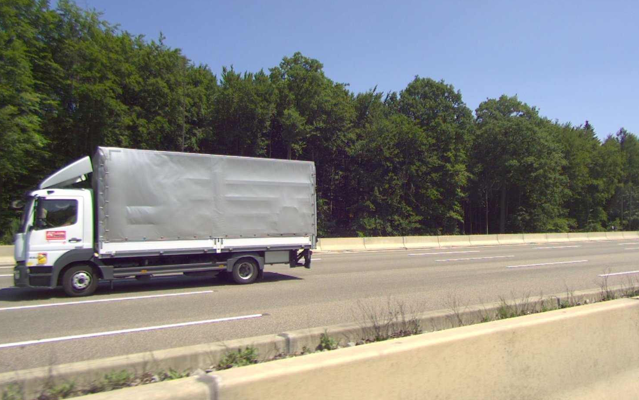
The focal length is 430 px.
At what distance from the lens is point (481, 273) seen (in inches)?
546

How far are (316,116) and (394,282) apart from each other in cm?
5087

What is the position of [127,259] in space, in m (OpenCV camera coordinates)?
(-4.87, 1.44, 10.81)

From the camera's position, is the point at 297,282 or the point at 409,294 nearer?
the point at 409,294

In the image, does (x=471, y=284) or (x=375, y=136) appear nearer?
(x=471, y=284)

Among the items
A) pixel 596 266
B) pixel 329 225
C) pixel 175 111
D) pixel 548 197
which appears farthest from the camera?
pixel 548 197

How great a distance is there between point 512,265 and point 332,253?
24.0 feet

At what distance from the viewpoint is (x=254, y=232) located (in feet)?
41.0

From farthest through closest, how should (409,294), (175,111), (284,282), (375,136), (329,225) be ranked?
(375,136)
(175,111)
(329,225)
(284,282)
(409,294)

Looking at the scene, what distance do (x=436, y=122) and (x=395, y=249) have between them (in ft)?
142

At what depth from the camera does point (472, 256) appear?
20599 millimetres

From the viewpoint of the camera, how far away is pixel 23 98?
40.9 m

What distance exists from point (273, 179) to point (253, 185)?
0.67 meters

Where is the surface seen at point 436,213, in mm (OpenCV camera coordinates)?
(18873, 2087, 69364)

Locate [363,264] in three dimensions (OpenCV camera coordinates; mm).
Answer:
(1711, 2421, 16742)

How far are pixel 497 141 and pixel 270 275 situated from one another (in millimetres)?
65466

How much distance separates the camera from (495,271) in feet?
47.1

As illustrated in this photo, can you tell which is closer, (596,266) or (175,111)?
(596,266)

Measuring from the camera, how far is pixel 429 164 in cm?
6518

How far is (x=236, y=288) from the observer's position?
1066 cm

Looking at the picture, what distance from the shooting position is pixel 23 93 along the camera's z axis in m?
40.6

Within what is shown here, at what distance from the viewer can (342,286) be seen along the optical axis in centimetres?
1100

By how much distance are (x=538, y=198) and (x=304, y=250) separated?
70.3 meters
